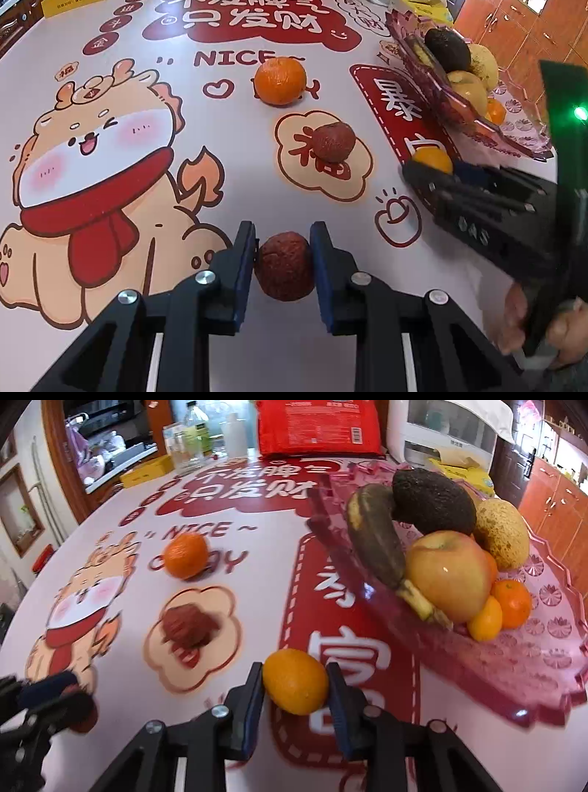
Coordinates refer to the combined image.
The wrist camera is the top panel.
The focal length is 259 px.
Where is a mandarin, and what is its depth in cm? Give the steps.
Pixel: (280, 81)
Opposite edges: (252, 81), (306, 81)
Size in the image = 306 - 252 = 54 px
Real size ≈ 4.5 cm
Depth = focal length · real size / size in the image = 259 · 4.5 / 54 = 21.6 cm
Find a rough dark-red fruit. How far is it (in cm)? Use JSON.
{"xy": [285, 268], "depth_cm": 10.0}
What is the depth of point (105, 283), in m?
0.120
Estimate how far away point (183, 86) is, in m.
0.226
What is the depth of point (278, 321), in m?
0.127
